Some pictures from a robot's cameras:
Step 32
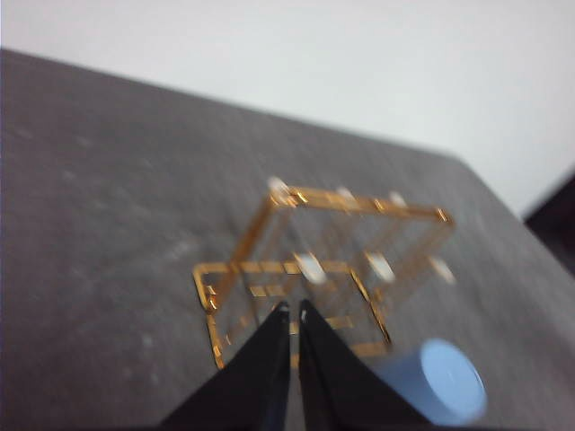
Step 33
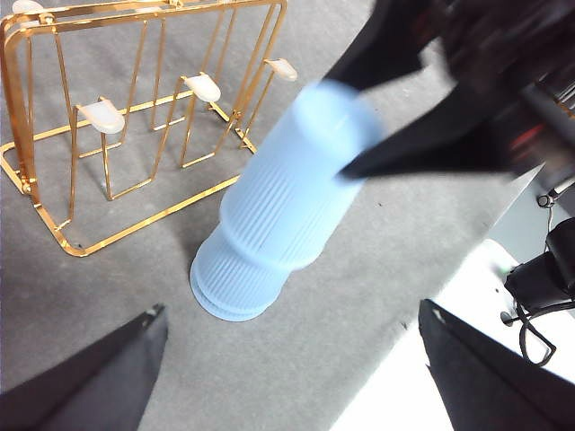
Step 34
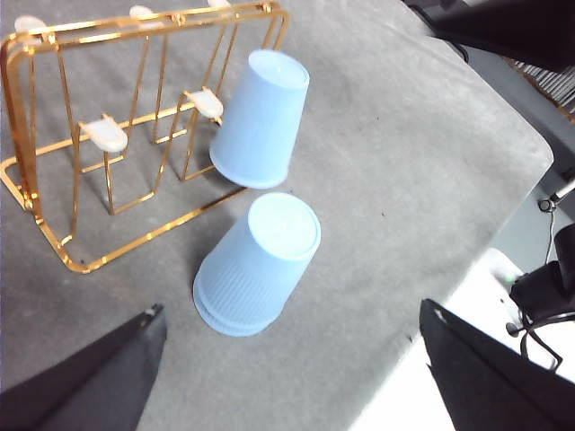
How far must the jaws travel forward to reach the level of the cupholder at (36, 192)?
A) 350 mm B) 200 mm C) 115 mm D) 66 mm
B
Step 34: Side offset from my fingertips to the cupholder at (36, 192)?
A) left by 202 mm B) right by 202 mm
A
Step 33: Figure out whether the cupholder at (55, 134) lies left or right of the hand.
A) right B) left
B
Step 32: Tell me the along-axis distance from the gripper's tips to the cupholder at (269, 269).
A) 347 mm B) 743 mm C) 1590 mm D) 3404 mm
A
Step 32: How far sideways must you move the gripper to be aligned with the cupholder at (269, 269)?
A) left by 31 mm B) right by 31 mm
A
